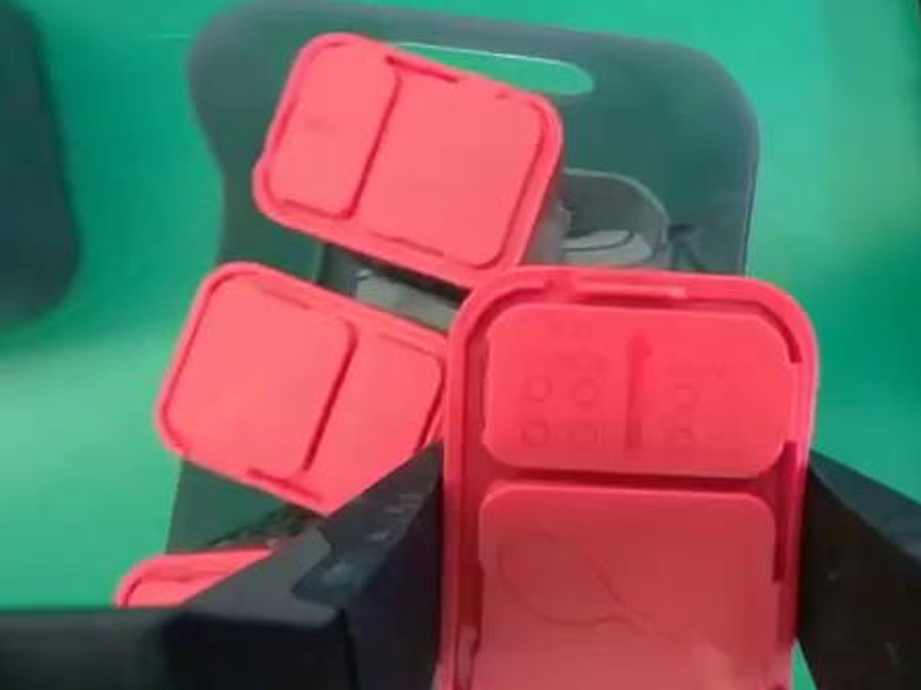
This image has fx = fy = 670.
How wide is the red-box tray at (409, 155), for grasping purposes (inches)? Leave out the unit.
1.9
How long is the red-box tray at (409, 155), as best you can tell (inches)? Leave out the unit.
2.7
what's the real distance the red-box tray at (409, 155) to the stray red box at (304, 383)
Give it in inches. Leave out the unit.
2.3
